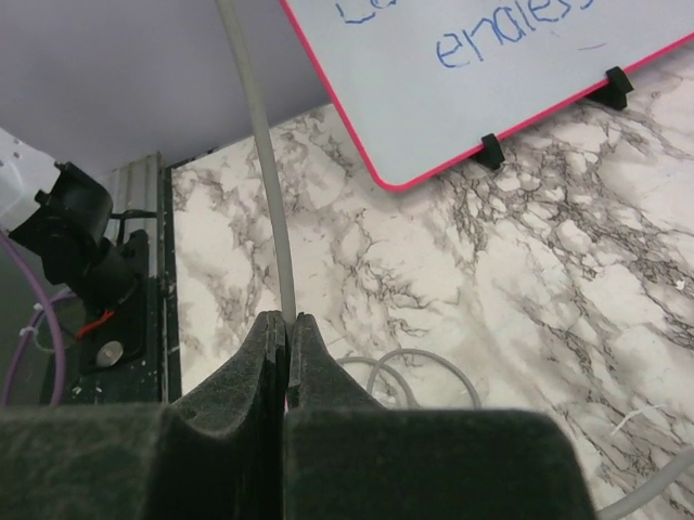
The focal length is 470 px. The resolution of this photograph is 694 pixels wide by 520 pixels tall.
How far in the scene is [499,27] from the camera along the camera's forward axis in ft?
1.62

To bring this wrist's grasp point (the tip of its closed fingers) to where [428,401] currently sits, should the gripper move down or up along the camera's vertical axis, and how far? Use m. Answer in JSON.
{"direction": "down", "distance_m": 0.084}

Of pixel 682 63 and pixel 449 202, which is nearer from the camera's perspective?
pixel 449 202

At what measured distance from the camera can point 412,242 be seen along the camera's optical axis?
18.13 inches

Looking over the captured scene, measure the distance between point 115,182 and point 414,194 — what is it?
0.46 m

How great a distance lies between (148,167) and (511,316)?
1.857ft

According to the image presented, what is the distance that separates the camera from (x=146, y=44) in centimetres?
61.4

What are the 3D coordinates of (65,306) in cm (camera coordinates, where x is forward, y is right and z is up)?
(51.9, -32.7, -5.4)

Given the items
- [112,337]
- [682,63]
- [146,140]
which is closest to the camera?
[112,337]

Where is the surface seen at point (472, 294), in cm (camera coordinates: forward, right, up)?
(40.4, 10.4, -2.9)

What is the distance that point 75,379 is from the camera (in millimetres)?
438

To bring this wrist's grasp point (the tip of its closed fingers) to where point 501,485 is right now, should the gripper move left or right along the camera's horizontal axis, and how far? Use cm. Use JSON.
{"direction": "right", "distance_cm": 2.8}

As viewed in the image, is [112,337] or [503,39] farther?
[503,39]

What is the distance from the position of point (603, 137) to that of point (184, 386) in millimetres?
476

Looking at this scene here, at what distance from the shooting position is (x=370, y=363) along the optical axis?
1.249 feet

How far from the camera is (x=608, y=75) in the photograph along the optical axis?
19.80 inches

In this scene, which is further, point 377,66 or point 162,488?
point 377,66

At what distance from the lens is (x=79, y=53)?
0.60 m

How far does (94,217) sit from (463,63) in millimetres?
396

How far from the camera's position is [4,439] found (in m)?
0.03

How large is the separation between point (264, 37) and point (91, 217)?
0.38 m

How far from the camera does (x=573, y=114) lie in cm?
53.0

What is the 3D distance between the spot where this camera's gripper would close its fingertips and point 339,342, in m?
0.26

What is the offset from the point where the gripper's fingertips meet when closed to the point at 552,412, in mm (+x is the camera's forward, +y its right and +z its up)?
(176, 154, -82)

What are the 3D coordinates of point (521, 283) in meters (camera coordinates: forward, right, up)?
(0.400, 0.142, -0.019)

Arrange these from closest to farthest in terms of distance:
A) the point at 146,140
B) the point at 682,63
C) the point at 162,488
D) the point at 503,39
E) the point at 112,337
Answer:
the point at 162,488, the point at 112,337, the point at 503,39, the point at 682,63, the point at 146,140

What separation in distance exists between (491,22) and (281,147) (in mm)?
292
